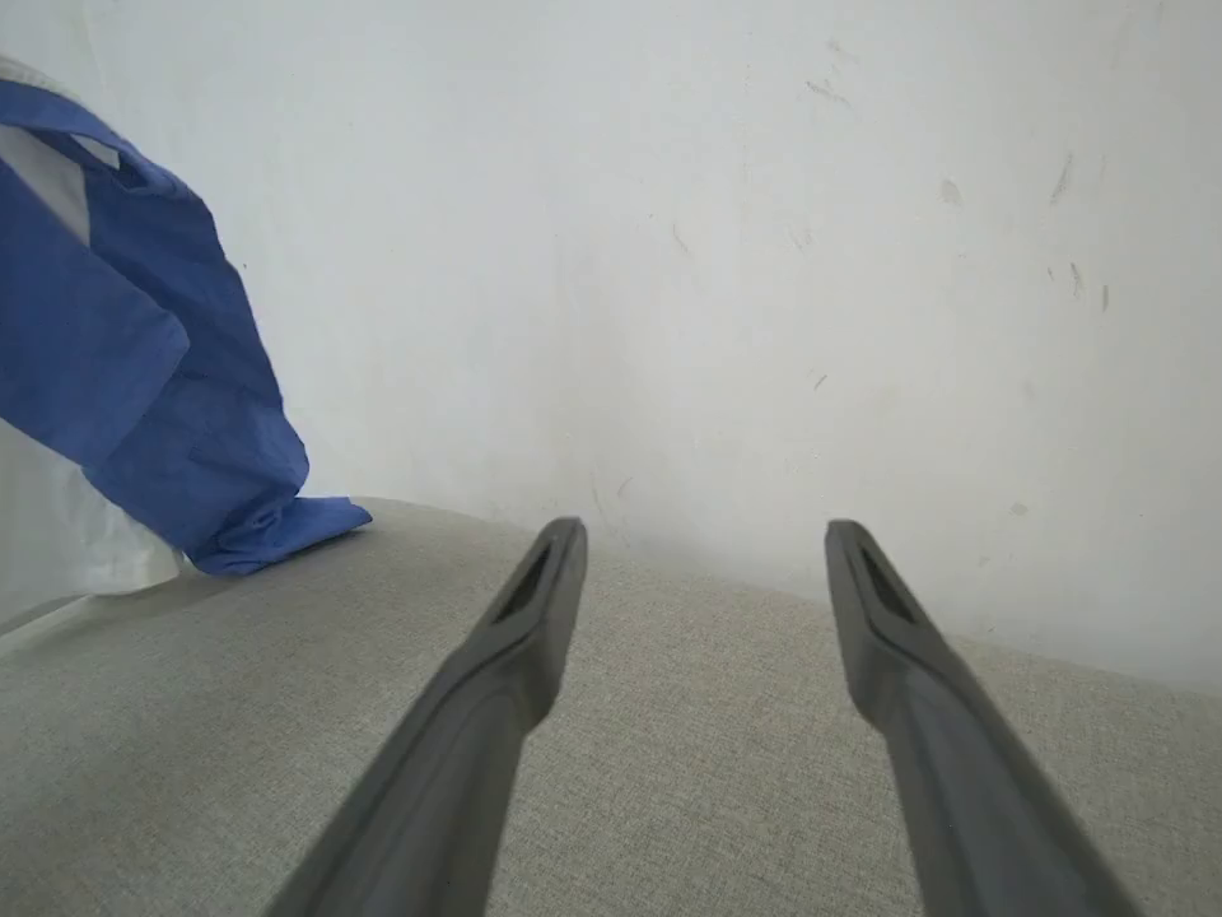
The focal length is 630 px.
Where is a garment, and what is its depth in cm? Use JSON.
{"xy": [75, 310], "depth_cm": 31.7}
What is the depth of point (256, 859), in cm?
24.7
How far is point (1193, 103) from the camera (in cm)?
31.7
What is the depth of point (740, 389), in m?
0.514
